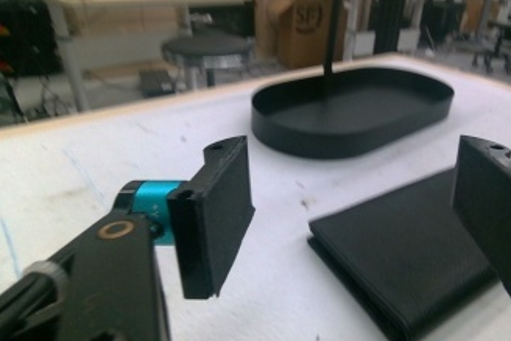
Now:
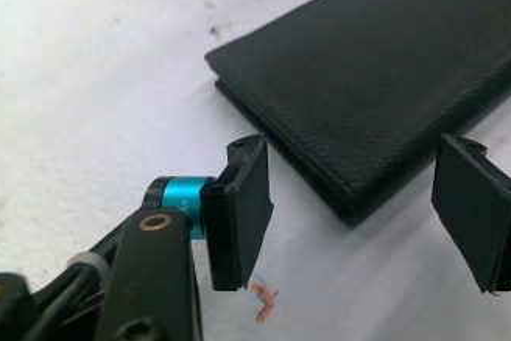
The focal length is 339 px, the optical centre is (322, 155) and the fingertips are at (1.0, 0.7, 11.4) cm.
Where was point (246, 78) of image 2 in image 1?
[336, 240]
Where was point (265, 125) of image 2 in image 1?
[347, 273]
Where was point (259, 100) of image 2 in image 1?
[344, 255]
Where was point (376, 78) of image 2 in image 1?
[419, 252]
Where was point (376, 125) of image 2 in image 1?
[420, 283]
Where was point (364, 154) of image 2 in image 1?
[414, 300]
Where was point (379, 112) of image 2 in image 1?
[421, 276]
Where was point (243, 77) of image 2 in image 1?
[333, 239]
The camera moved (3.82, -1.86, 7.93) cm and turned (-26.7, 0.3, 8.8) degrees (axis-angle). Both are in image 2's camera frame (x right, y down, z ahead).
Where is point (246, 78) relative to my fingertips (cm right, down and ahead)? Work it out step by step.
In image 1: (336, 240)
Lens distortion: small
Corrected for the turn = (336, 240) rotated by (26.7, -0.3, -8.8) degrees = (335, 77)
Disparity in x = 335 - 246 = 89 px
Pixels from centre = 335 - 322 = 13 px
Depth = (focal length · move right - pixels from centre · move ahead) / disparity = (339 · 3.82 - 13 · 7.93) / 89 = (1294.98 - 103.09) / 89 = 1191.89 / 89 = 13.4 cm
Right of the camera = (x - centre x) · depth / focal length = (246 - 322) · 13.4 / 339 = -3.0 cm
Down from the camera = (y - centre y) · depth / focal length = (78 - 155) · 13.4 / 339 = -3.0 cm
From the fingertips = (right, down, depth) - fingertips = (-3.0, -3.0, 13.4) - (1.0, 0.7, 11.4) = (-4.0, -3.7, 2.0) cm
Between the fingers? no
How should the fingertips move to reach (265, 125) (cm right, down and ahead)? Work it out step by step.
In image 1: (347, 273)
Lens distortion: small
Corrected for the turn = (347, 273) rotated by (26.7, -0.3, -8.8) degrees = (349, 106)
Disparity in x = 349 - 265 = 84 px
Pixels from centre = 349 - 322 = 27 px
Depth = (focal length · move right - pixels from centre · move ahead) / disparity = (339 · 3.82 - 27 · 7.93) / 84 = (1294.98 - 214.11) / 84 = 1080.87 / 84 = 12.9 cm
Right of the camera = (x - centre x) · depth / focal length = (265 - 322) · 12.9 / 339 = -2.2 cm
Down from the camera = (y - centre y) · depth / focal length = (125 - 155) · 12.9 / 339 = -1.1 cm
From the fingertips = (right, down, depth) - fingertips = (-2.2, -1.1, 12.9) - (1.0, 0.7, 11.4) = (-3.2, -1.8, 1.5) cm
Between the fingers? no
